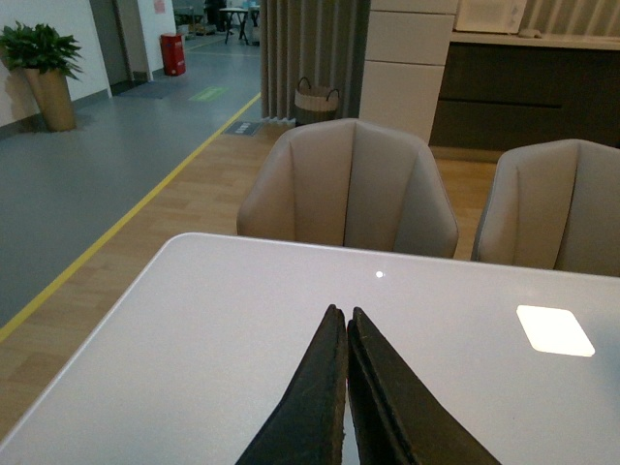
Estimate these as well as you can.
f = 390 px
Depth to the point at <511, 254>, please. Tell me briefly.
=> It's 83 centimeters away.
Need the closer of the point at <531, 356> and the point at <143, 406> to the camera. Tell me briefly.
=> It's the point at <143, 406>.
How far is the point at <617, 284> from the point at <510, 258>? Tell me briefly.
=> My estimate is 19 centimeters.
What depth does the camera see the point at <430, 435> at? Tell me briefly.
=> It's roughly 6 centimeters from the lens.
